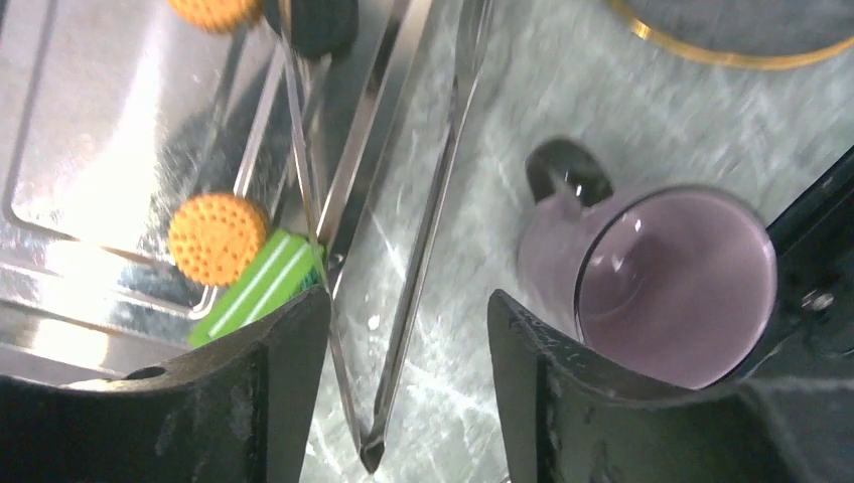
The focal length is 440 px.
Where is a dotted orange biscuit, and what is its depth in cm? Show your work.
Location: (218, 228)
Opposite edges: (184, 274), (243, 199)
Size in pixels = √((243 - 184)² + (274 - 199)²) = 95 px
Actual size ≈ 5.0 cm
Depth = focal length × actual size / size in pixels = 440 × 5.0 / 95 = 23.2 cm
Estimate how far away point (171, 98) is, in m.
0.222
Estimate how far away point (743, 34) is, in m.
0.245
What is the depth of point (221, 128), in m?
0.226
